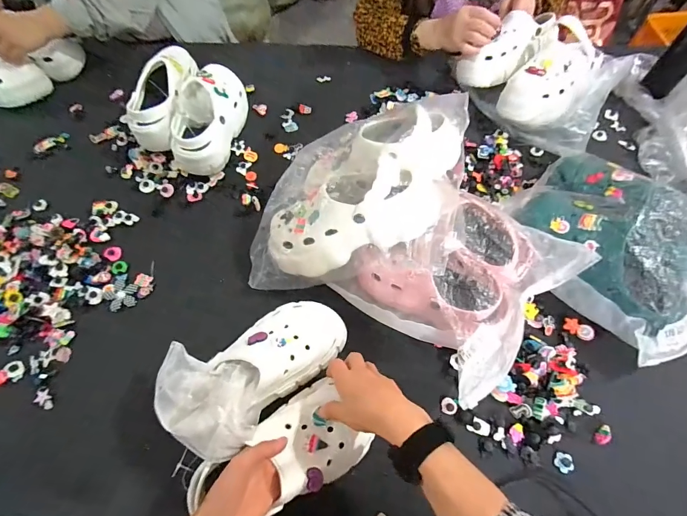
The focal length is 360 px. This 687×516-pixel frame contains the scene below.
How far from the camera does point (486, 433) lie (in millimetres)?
498

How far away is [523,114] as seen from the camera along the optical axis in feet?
2.251

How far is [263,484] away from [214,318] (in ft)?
1.101

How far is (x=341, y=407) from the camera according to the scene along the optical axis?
0.398 meters

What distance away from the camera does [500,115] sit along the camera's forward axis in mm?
719

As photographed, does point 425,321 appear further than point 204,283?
No

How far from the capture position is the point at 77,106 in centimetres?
78.5

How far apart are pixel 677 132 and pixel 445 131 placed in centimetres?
48.4

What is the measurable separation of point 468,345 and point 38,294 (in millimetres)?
671

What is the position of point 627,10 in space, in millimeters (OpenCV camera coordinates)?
(1634, -1422, 2043)

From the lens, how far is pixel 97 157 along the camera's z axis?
717 mm

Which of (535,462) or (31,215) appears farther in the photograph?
(31,215)

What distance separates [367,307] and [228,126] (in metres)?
0.441

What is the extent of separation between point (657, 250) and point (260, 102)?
76.7 cm

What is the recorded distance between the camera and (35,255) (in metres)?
0.610

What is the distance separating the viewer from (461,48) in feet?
2.312

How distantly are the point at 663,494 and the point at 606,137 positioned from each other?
71.4 cm

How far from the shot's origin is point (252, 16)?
195.1 centimetres

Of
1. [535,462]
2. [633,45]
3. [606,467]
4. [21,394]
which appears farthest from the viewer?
[633,45]

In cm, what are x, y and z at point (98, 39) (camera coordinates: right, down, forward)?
(-52.0, -46.5, 75.5)

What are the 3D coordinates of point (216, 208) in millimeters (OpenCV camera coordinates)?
(-241, -95, 675)

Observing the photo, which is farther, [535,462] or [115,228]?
[115,228]

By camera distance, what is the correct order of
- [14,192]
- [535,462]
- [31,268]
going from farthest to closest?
1. [14,192]
2. [31,268]
3. [535,462]
